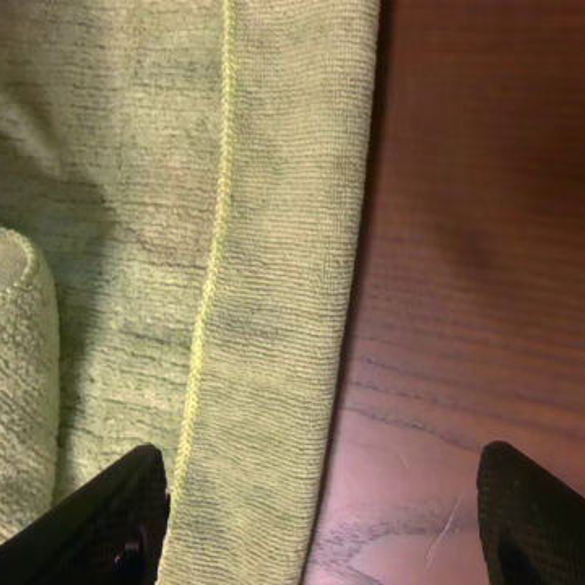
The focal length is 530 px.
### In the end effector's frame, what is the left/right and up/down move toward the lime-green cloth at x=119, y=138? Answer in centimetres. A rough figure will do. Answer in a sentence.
To line the gripper up with the lime-green cloth at x=119, y=138 in its own frame, it should move 8 centimetres to the left and 4 centimetres up.

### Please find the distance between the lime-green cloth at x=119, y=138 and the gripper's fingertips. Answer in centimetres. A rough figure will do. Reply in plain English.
Straight-line range from the fingertips to the lime-green cloth at x=119, y=138: 16 centimetres.

